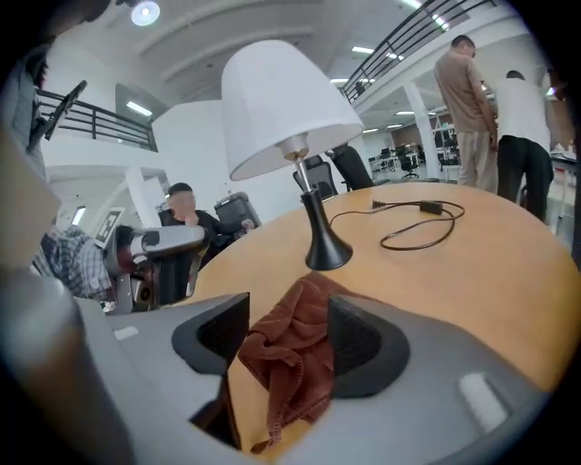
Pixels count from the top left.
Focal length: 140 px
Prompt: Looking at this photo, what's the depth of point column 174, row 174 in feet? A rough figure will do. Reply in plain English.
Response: 6 feet or so.

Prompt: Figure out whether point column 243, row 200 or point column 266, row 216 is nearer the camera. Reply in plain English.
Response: It looks like point column 243, row 200 is nearer.

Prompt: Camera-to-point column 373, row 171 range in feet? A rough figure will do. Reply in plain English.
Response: Approximately 14 feet.

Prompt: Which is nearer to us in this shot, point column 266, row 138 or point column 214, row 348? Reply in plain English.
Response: Point column 214, row 348 is closer.

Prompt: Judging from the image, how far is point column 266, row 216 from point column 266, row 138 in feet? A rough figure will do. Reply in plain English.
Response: Around 8 feet, point to point.

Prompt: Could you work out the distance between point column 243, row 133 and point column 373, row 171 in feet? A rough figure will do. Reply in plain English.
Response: approx 18 feet

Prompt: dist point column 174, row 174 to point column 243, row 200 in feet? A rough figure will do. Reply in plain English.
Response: Roughly 5 feet in a straight line.

